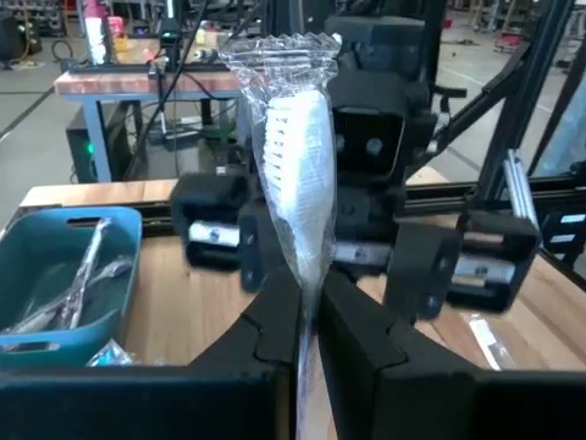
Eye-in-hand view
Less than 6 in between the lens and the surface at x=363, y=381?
Yes
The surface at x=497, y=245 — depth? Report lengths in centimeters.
About 19.9 cm
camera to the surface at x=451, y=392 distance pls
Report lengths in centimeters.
About 4.1 cm
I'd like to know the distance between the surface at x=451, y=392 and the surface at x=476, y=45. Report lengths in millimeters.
About 6172 mm
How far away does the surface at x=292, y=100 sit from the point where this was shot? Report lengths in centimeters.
About 10.0 cm
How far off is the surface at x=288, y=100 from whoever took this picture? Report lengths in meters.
About 0.101 m
